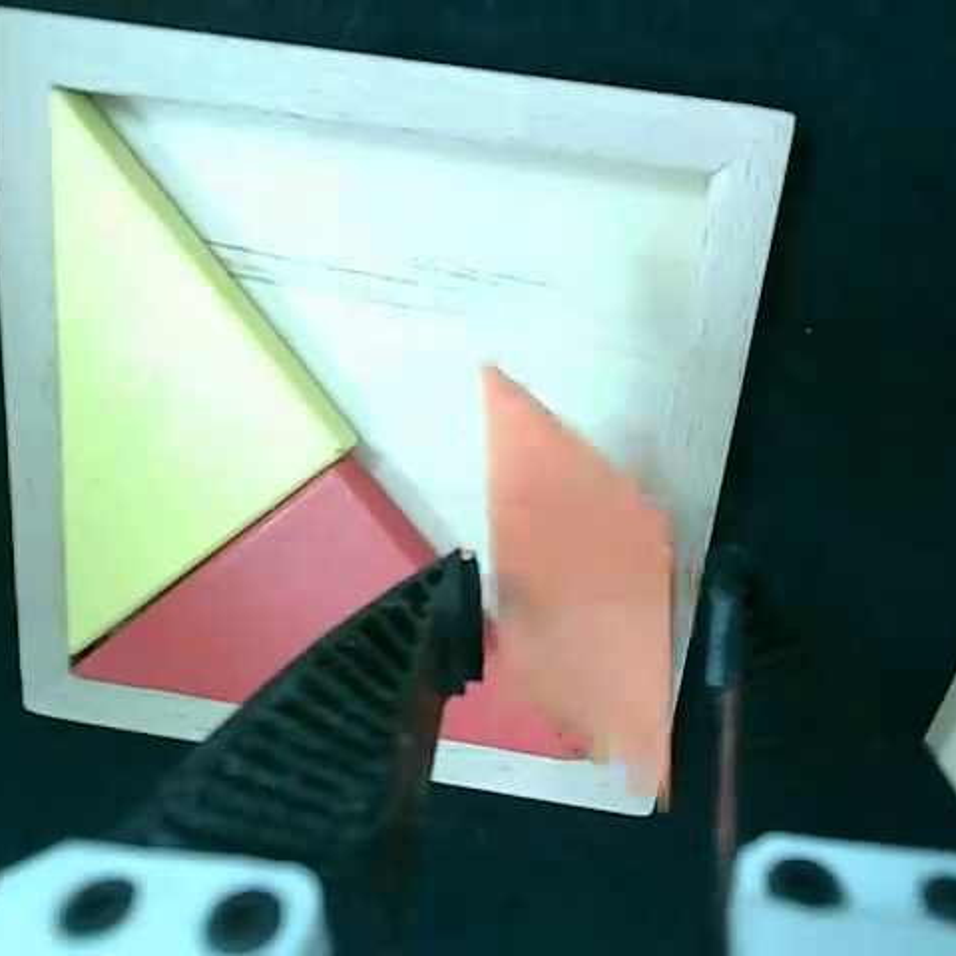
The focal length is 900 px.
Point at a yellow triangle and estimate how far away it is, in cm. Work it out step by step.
Pixel: (196, 423)
Endpoints: (61, 372), (297, 364)
Span in pixels = √((297 - 61)² + (372 - 364)²) = 236 px
Actual span ≈ 3.9 cm
Distance = focal length · actual span / span in pixels = 900 · 3.9 / 236 = 14.9 cm
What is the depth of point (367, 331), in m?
0.148
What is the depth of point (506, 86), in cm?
13.4
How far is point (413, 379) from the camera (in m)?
0.150
